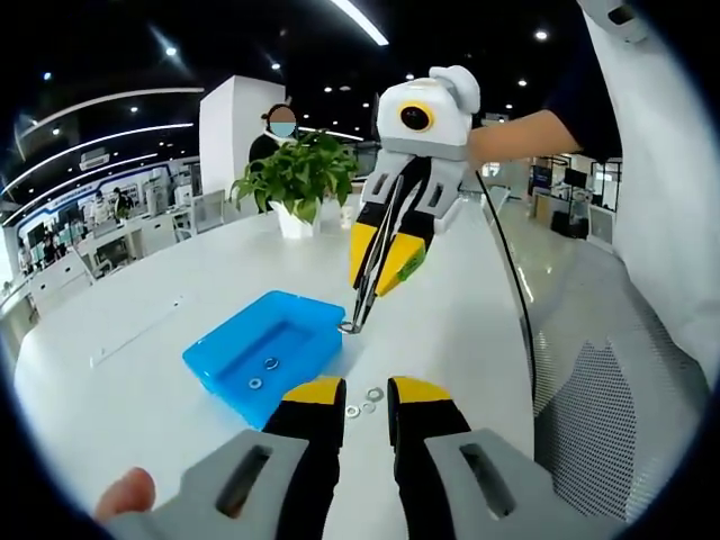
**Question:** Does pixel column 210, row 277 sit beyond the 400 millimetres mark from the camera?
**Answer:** yes

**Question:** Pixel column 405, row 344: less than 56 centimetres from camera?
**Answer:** yes

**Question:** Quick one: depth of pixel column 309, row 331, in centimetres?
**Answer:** Maybe 31.7 centimetres.

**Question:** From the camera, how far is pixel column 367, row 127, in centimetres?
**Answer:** About 482.2 centimetres.

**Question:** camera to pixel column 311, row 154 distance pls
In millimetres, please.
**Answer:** Looks like 645 millimetres.

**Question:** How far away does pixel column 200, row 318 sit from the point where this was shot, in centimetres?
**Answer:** Depth: 33.6 centimetres.

